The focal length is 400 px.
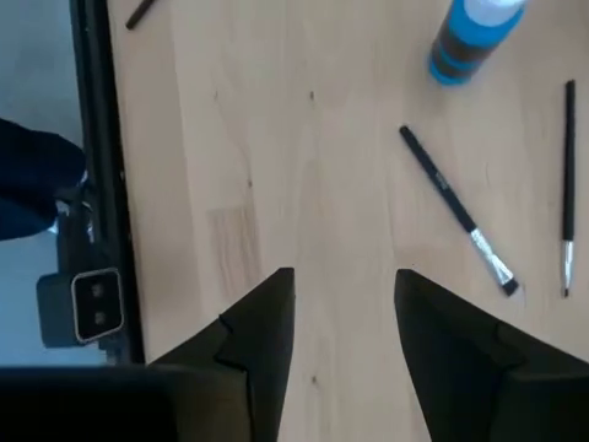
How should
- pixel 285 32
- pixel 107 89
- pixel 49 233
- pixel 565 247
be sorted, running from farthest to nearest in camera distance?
pixel 49 233, pixel 107 89, pixel 285 32, pixel 565 247

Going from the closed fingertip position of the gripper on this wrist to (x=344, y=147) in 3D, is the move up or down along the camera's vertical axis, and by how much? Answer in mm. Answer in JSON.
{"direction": "up", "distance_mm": 68}

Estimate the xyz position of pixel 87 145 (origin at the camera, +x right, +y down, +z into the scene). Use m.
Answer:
(-0.154, -0.056, 0.302)

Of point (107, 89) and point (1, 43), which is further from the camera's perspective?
point (1, 43)

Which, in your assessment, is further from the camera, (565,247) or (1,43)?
(1,43)

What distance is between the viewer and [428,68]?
0.265 meters

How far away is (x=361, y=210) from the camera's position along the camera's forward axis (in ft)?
0.898

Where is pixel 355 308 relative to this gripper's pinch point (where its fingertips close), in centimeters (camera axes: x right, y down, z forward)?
(2.7, 4.3, 16.7)

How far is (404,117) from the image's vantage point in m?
0.268

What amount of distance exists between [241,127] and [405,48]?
0.126m

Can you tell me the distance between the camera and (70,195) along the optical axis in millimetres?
288

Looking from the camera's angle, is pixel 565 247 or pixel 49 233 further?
pixel 49 233

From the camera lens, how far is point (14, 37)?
123.7 cm

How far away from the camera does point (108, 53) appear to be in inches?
12.00

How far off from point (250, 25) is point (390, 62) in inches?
4.05

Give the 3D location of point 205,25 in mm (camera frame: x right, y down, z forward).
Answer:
(-64, -142, 290)

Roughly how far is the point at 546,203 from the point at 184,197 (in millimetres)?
250

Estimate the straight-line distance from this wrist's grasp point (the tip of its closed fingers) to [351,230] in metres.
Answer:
0.169

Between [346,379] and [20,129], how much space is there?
3.585 feet

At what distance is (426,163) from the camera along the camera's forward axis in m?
0.262

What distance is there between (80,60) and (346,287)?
0.258 metres

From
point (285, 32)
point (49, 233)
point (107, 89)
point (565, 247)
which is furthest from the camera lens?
point (49, 233)

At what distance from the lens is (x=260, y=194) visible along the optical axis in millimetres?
285

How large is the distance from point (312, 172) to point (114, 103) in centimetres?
16.1

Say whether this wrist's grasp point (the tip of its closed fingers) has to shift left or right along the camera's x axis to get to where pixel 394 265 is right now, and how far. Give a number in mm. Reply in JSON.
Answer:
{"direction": "right", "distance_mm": 53}

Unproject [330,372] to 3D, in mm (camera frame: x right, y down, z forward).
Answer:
(26, 106, 279)

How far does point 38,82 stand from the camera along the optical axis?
122.6 cm
